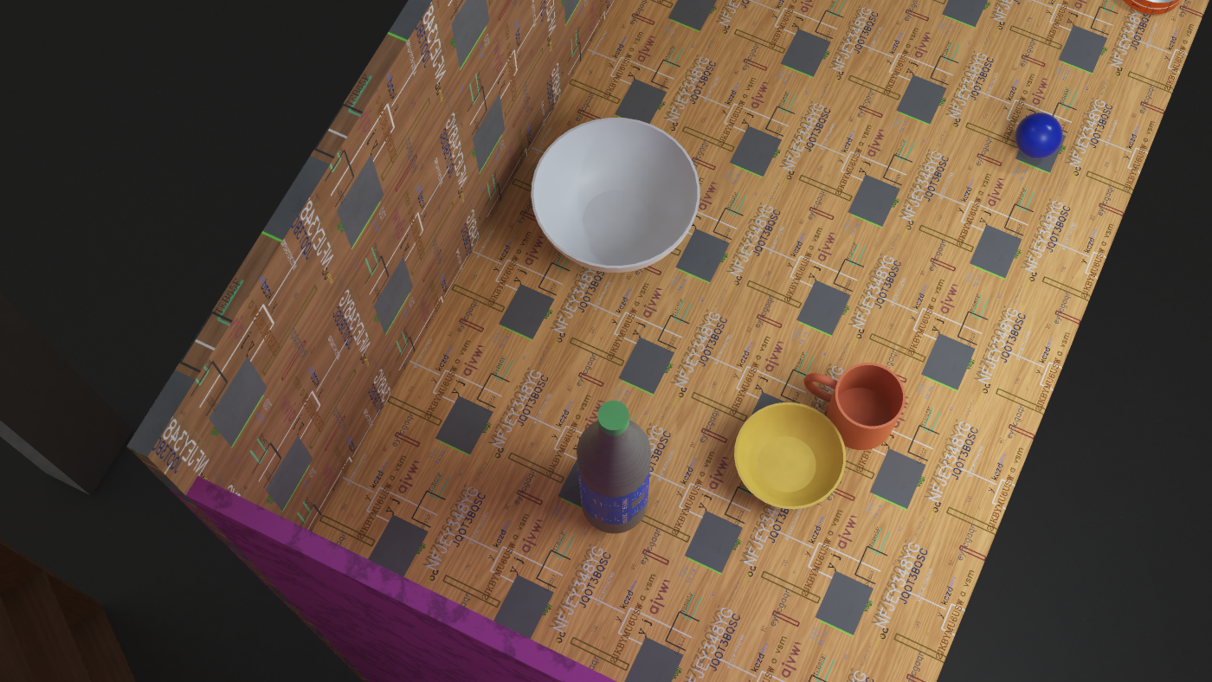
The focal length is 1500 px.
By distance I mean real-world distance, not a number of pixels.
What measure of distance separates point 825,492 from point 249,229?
1.511 m

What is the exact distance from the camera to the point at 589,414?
1738 millimetres

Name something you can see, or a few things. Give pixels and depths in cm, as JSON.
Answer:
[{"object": "bowl", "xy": [789, 455], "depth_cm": 171.4}, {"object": "mug", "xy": [861, 403], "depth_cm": 173.6}]

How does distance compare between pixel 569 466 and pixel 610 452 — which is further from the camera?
pixel 569 466

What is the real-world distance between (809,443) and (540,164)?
0.455m

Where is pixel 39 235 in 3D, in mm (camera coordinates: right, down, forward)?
(-1064, -198, 2809)

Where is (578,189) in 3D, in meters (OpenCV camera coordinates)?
(-0.033, -0.185, 1.834)

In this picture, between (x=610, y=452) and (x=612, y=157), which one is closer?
(x=610, y=452)

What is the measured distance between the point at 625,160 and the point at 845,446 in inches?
17.32

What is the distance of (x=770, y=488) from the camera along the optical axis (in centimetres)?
169.7

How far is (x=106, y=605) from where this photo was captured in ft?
8.364

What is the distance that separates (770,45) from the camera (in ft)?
6.305

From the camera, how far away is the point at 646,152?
1.822 meters

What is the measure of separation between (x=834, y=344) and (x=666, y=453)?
0.790 feet

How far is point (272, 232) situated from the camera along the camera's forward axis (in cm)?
127.7

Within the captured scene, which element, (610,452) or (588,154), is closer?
(610,452)

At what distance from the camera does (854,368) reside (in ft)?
5.495

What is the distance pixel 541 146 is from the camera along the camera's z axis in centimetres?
187.0
